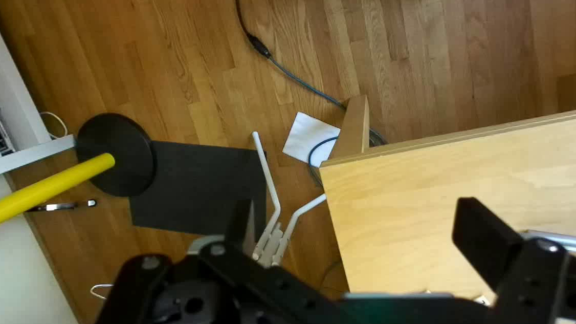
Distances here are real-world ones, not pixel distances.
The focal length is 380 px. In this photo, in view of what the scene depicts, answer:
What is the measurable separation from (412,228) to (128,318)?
1.803ft

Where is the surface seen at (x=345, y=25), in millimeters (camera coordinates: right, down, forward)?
(185, -439, 1216)

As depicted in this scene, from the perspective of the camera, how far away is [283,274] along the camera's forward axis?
0.096m

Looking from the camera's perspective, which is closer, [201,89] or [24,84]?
[201,89]

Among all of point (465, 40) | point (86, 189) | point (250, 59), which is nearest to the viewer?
point (465, 40)

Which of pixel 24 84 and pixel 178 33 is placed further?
pixel 24 84

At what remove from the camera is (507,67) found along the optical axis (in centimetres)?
116.1

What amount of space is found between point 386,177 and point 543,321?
19.49 inches

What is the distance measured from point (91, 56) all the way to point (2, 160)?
498 millimetres

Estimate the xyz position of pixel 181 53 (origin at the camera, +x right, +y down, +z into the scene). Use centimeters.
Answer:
(-39.0, -39.8, 137.9)

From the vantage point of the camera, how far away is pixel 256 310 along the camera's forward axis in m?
0.091

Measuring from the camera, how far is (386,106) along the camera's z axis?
1.276 m

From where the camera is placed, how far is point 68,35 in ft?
4.794

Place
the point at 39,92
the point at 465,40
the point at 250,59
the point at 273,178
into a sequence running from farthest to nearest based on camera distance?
the point at 39,92
the point at 273,178
the point at 250,59
the point at 465,40

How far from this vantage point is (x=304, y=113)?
1351mm

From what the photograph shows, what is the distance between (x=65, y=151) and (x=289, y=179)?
1.015 metres

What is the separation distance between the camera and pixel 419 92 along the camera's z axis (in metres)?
1.239

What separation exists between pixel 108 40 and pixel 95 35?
0.178ft

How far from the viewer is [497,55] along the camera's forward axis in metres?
1.155

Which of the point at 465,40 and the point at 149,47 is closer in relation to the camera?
the point at 465,40

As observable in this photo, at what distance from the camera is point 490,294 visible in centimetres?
59.4

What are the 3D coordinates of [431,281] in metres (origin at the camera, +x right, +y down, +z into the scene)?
(0.232, 0.194, 0.606)

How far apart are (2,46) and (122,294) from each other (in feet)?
5.712
